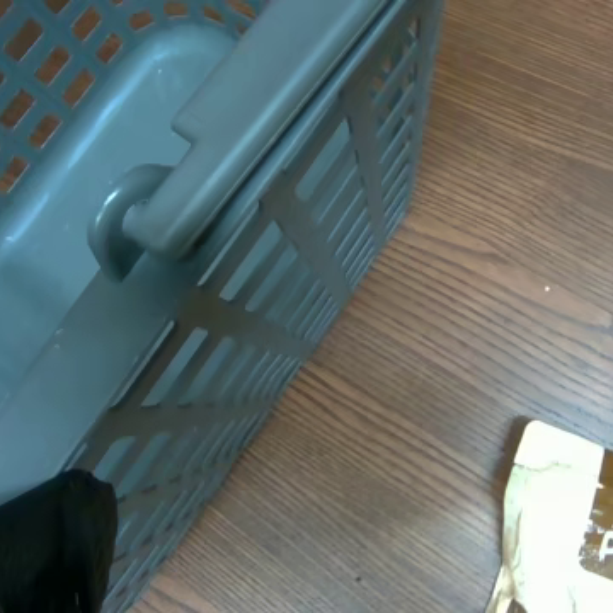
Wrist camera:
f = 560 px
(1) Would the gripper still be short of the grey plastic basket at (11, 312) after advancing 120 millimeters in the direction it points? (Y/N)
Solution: Y
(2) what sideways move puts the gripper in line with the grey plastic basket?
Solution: 247 millimeters left
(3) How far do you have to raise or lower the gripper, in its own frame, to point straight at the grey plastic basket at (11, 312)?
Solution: 97 millimeters down
